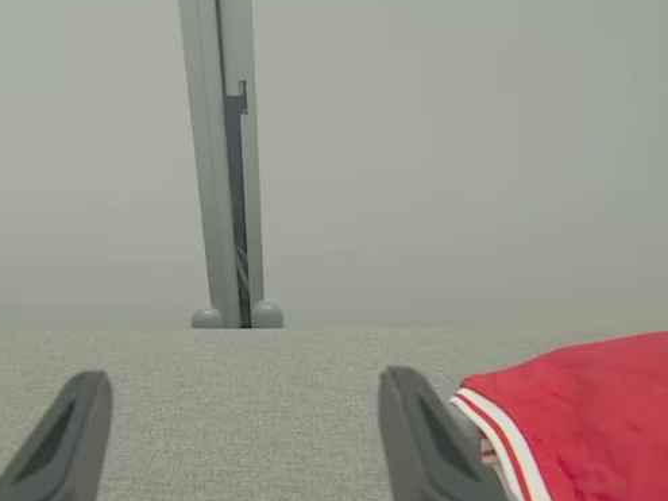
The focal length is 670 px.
The spot at pixel (607, 204) or the spot at pixel (132, 446): which one is nearer the camera?
Answer:
Of the spot at pixel (132, 446) and the spot at pixel (607, 204), the one nearer the lens is the spot at pixel (132, 446).
How far back from the lens is the spot at pixel (599, 400)?
Answer:
The depth of the spot at pixel (599, 400) is 311 mm.
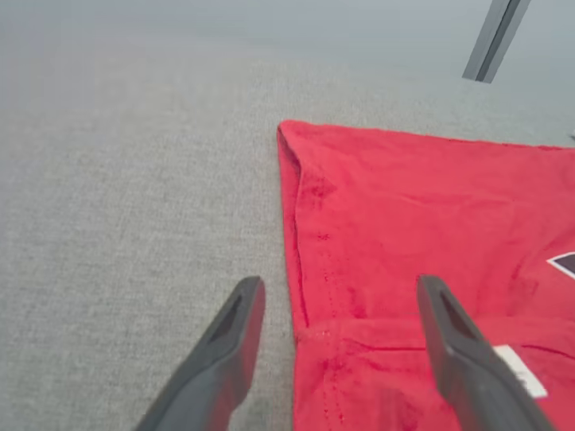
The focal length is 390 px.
The spot at pixel (302, 374) or the spot at pixel (277, 206): which one is nearer the camera?
Answer:
Of the spot at pixel (277, 206) and the spot at pixel (302, 374), the one nearer the lens is the spot at pixel (302, 374).
How far back from the lens is the spot at pixel (364, 308)?
Answer:
The depth of the spot at pixel (364, 308) is 167 mm.
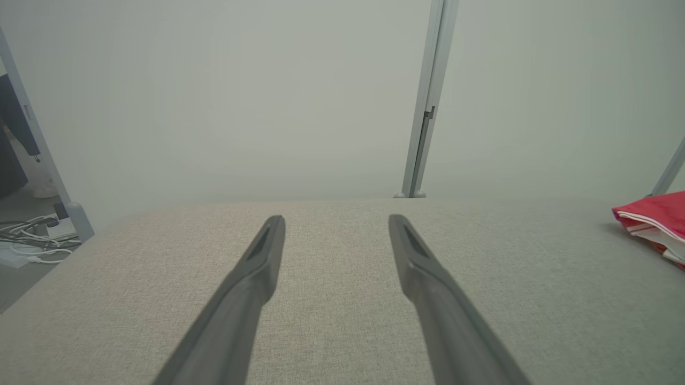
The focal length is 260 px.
The spot at pixel (460, 160) or the spot at pixel (170, 245): which one is nearer the camera?
Answer:
Of the spot at pixel (170, 245) and the spot at pixel (460, 160), the one nearer the lens is the spot at pixel (170, 245).
How far back from the lens is the spot at pixel (271, 99)?
Answer:
The depth of the spot at pixel (271, 99) is 656 mm.
